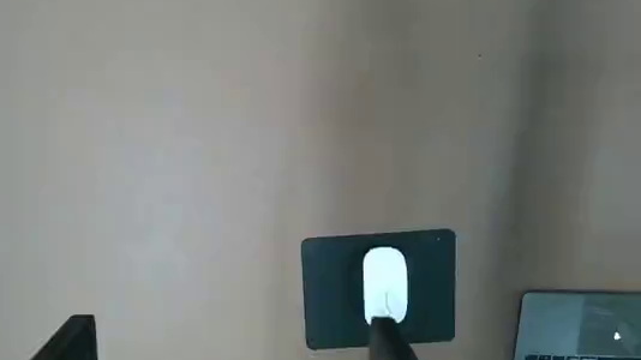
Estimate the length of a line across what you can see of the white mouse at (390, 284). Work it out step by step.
True size ≈ 5.7 cm
Edges: (364, 285), (407, 284)
Size in pixels = √((407 - 364)² + (285 - 284)²) = 43 px
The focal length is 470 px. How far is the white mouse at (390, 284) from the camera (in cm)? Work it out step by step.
Distance from the camera = focal length × true size / size in pixels = 470 × 5.7 / 43 = 62.3 cm
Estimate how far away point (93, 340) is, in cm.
14.2
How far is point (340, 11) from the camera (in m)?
0.58
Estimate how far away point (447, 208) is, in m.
0.62
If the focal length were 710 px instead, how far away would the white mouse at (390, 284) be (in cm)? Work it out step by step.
Distance from the camera = focal length × true size / size in pixels = 710 × 5.7 / 43 = 94.1 cm
